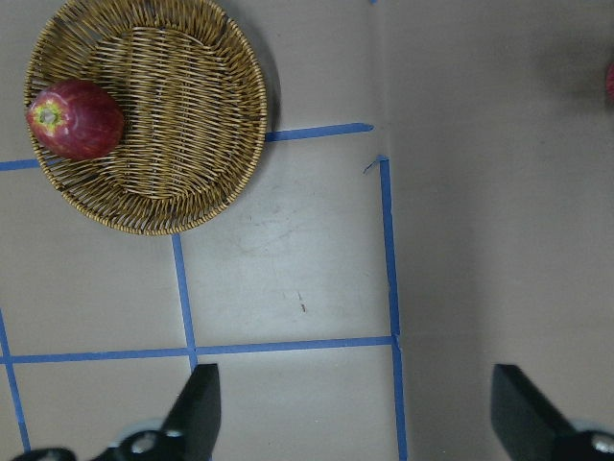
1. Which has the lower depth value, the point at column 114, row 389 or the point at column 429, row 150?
The point at column 429, row 150
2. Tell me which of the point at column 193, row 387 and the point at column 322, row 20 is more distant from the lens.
The point at column 322, row 20
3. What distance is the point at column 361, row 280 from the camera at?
19.3 in
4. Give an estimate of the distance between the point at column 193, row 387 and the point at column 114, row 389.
18.8 in
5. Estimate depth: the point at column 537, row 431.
4.5 in
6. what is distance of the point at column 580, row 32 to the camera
17.1 in
